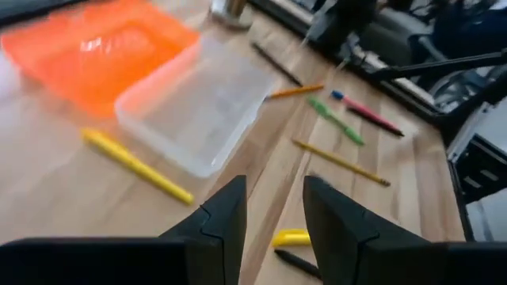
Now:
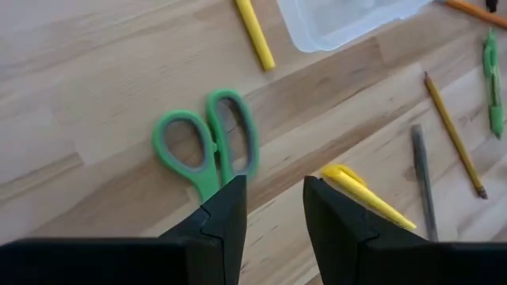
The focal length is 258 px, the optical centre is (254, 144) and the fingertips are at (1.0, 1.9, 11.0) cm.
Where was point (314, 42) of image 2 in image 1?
[208, 168]
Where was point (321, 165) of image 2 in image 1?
[269, 240]
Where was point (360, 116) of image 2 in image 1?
[271, 191]
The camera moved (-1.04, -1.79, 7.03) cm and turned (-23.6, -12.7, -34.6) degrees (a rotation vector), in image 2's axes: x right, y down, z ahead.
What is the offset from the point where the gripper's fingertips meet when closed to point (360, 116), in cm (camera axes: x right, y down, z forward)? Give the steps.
Same point in image 1: (271, 191)
Lens distortion: small
Corrected for the turn = (271, 191) rotated by (23.6, 12.7, 34.6) degrees = (329, 108)
Disparity in x = 329 - 360 = -31 px
Pixels from centre = 329 - 254 = 75 px
Depth = (focal length * move right - pixels from centre * move ahead) / disparity = (258 * (-1.04) - 75 * 7.03) / (-31) = (-268.32 - 527.25) / (-31) = -795.57 / (-31) = 25.7 cm
Right of the camera = (x - centre x) * depth / focal length = (360 - 254) * 25.7 / 258 = 10.6 cm
Down from the camera = (y - centre y) * depth / focal length = (116 - 144) * 25.7 / 258 = -2.8 cm
Offset = (right, down, depth) - fingertips = (10.6, -2.8, 25.7) - (1.0, 1.9, 11.0) = (9.6, -4.7, 14.7) cm
Between the fingers? no
